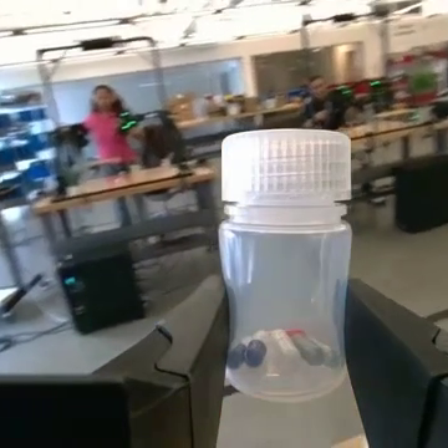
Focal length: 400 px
Physically, the white cap is about 3.0 cm in length.
The estimated width of the white cap is 1.6 cm.
In camera coordinates, the white cap has a depth of 8.9 cm.
